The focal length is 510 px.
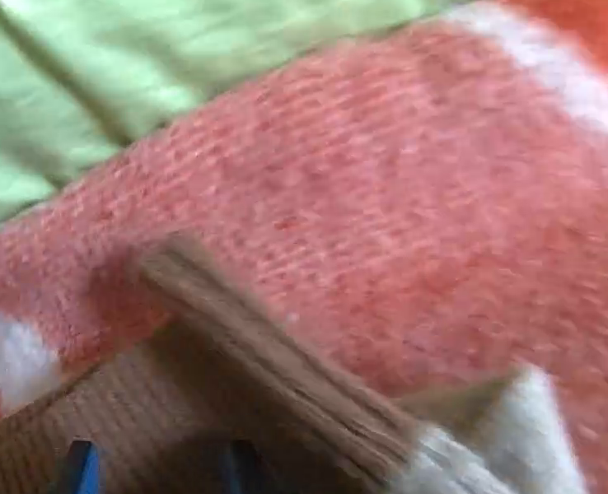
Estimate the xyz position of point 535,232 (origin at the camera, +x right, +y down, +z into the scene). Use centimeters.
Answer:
(7.4, -0.7, 14.9)

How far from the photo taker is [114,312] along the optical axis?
18.4 cm

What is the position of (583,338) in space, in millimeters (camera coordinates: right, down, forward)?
(78, 21, 121)

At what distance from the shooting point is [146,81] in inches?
6.17

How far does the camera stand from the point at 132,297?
0.182m

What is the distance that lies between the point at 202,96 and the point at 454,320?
0.108 m

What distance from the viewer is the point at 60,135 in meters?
0.163

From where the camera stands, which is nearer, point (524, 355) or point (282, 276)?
point (524, 355)

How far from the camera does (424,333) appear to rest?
0.143m

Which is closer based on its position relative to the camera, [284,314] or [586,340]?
[586,340]

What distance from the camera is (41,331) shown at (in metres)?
0.195

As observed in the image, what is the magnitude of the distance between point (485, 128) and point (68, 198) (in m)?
0.153

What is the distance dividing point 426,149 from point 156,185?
9.3 centimetres

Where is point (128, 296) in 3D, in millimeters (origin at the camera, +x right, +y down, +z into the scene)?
(-66, 18, 182)

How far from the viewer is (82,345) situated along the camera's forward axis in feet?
0.620

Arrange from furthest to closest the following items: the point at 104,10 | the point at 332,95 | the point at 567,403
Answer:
the point at 332,95, the point at 104,10, the point at 567,403

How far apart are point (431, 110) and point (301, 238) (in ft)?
0.201

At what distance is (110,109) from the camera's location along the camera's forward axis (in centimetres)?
16.1

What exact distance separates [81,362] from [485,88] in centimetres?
18.6

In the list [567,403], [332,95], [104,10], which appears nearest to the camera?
[567,403]

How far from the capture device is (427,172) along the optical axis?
161 mm

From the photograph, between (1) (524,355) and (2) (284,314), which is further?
(2) (284,314)

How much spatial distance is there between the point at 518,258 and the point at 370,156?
0.056m
